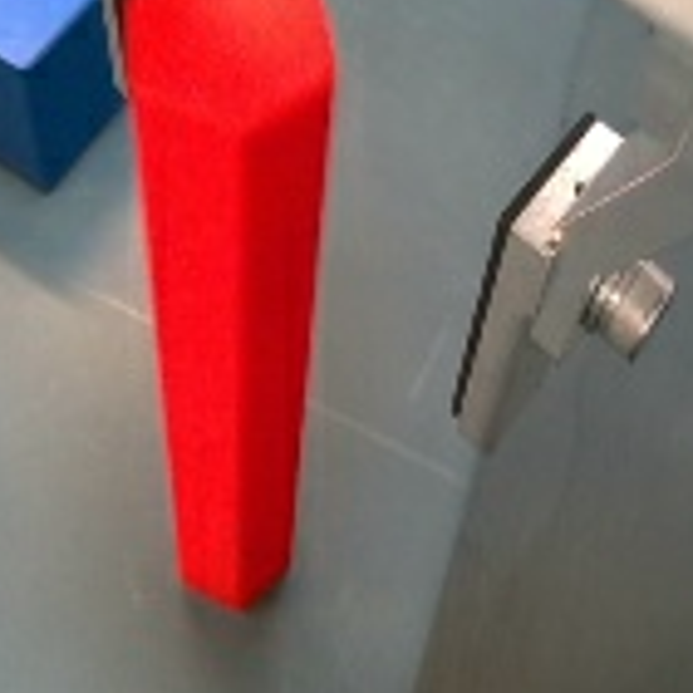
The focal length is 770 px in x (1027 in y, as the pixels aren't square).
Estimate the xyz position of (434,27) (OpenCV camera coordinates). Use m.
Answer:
(0.044, -0.121, 0.393)

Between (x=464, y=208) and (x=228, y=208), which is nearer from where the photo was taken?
(x=228, y=208)

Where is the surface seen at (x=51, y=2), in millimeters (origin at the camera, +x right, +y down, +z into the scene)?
(-116, -102, 293)

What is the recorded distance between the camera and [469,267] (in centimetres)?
32.0

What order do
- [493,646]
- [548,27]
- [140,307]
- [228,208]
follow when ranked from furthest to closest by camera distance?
[548,27]
[140,307]
[493,646]
[228,208]

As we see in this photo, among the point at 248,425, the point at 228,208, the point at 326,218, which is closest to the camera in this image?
the point at 228,208

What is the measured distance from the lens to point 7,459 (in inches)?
10.08

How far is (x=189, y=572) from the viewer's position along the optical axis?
23.8cm

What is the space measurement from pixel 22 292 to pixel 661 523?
0.23 m

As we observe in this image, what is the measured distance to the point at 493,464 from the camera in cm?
26.1

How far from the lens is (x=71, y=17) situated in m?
0.29

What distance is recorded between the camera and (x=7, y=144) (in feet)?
1.01

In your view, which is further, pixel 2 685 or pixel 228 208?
pixel 2 685

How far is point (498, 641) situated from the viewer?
219mm

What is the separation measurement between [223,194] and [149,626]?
14.0 cm

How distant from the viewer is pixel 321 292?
0.31 metres

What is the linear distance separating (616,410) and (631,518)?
0.03m

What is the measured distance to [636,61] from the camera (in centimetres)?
34.4

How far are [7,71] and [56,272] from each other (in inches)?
2.37

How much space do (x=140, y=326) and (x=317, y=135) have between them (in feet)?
0.55

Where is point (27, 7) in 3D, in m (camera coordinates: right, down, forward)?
(-0.125, -0.100, 0.290)

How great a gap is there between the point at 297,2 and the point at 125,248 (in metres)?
0.18

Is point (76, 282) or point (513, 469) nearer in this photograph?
point (513, 469)
